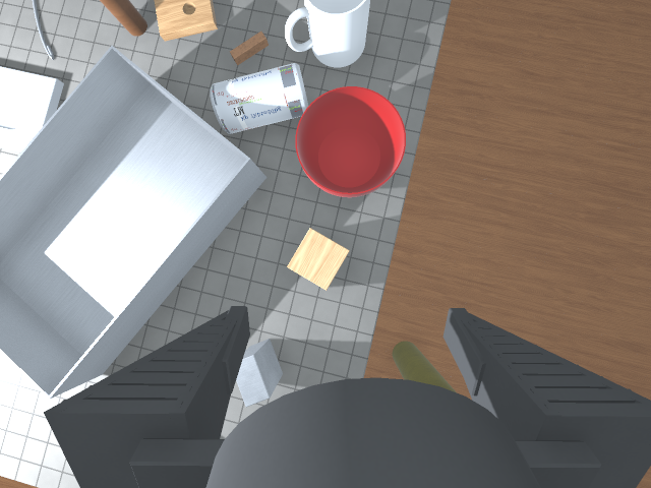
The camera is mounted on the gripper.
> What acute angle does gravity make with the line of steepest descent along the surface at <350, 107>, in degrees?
21
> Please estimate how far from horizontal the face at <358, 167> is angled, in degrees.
0
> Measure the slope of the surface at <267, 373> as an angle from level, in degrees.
90
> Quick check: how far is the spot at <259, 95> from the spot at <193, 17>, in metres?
0.19
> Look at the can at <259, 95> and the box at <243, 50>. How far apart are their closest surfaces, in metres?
0.05
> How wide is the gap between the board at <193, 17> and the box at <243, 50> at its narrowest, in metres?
0.05
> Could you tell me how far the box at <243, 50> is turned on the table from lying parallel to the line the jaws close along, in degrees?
33
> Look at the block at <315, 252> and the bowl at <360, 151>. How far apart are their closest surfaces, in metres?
0.05
